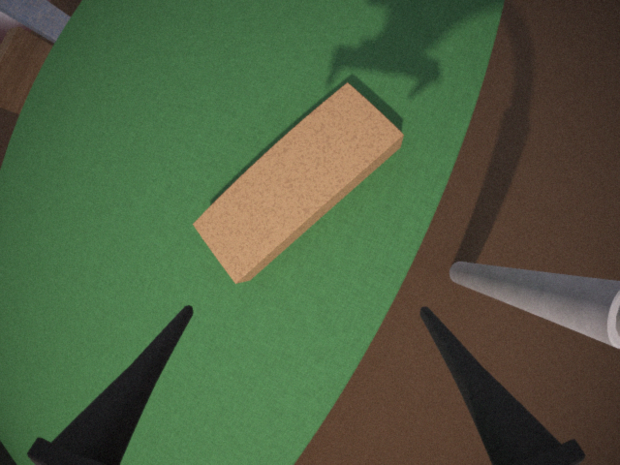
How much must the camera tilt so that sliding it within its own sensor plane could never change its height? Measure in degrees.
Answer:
12
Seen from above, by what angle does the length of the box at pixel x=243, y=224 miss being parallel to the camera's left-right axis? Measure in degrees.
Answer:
40
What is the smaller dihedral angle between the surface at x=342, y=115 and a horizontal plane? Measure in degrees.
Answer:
0
